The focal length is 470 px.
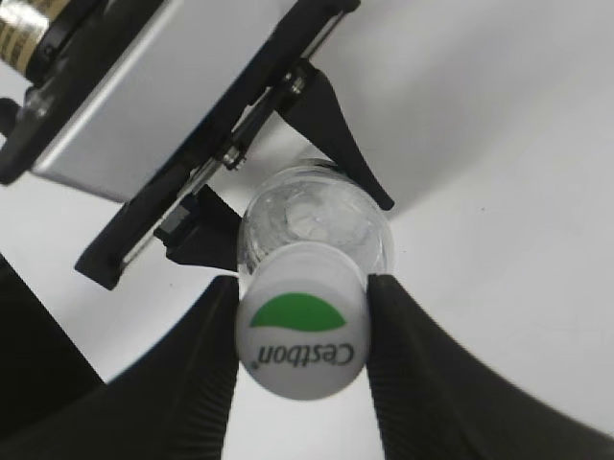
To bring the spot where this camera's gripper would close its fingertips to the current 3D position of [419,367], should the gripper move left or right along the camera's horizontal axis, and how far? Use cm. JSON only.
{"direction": "right", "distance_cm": 1.9}

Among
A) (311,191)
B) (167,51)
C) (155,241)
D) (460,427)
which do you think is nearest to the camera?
(460,427)

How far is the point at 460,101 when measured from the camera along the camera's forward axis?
264 millimetres

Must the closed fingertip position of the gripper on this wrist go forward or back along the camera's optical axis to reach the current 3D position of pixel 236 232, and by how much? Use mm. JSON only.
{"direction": "forward", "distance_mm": 91}

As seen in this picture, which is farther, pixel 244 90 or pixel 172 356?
pixel 244 90

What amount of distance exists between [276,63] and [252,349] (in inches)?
4.80

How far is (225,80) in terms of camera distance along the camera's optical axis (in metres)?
0.117

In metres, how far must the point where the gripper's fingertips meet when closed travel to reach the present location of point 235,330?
0.021

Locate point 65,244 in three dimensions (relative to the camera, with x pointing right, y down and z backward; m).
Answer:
(-0.152, 0.020, -0.296)

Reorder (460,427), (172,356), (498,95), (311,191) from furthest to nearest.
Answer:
(498,95) > (311,191) > (172,356) > (460,427)

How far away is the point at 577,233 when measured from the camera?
27.2 centimetres

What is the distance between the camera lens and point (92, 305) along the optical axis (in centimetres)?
30.1

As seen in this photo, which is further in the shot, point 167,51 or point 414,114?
point 414,114

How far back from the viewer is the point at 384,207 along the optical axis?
0.227m

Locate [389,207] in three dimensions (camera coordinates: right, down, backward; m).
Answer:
(0.039, -0.002, -0.229)

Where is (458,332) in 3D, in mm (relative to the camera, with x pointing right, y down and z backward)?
(91, 73, -288)

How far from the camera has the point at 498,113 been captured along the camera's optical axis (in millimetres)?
263

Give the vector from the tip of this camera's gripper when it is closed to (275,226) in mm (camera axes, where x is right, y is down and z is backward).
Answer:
(-11, -20, -49)

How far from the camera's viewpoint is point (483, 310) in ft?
0.933

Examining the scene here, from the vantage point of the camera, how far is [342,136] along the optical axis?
202 millimetres

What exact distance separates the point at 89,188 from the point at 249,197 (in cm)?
16.7

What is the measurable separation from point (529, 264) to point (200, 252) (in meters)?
0.191

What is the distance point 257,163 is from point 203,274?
0.255 ft

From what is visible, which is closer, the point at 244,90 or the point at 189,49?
the point at 189,49

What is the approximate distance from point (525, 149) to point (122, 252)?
0.715 feet

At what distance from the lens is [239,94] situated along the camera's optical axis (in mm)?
179

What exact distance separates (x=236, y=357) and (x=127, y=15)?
3.21 inches
